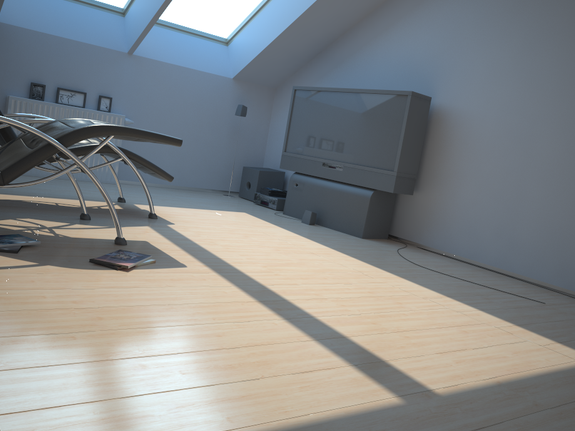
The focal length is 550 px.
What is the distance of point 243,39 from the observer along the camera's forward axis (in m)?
7.01

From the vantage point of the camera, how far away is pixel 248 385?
175 centimetres

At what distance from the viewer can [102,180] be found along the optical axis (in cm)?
635

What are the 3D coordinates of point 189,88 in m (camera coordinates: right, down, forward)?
(-1.21, -1.57, 6.87)

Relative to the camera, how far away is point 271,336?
222 cm

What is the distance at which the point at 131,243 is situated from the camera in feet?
11.4

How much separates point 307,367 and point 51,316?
3.15 feet

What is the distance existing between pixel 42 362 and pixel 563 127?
13.4 ft

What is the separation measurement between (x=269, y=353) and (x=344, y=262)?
2.05 meters

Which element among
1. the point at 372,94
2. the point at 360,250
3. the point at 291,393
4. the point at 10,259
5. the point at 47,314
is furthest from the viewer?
the point at 372,94

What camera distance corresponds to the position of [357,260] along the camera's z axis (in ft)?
13.7

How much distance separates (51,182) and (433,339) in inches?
176

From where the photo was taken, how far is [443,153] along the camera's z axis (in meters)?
5.23

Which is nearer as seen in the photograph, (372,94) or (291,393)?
(291,393)

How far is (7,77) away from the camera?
5.71 metres

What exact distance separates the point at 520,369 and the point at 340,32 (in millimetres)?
5006

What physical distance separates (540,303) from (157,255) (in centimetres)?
254

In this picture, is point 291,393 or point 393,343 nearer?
point 291,393

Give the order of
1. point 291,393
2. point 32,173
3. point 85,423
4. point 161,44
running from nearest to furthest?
point 85,423, point 291,393, point 32,173, point 161,44

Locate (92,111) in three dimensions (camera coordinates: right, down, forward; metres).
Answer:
(-2.14, -1.14, 6.14)

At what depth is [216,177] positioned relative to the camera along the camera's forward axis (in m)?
7.32

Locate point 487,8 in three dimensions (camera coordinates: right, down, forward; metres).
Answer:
(1.79, -1.86, 4.94)
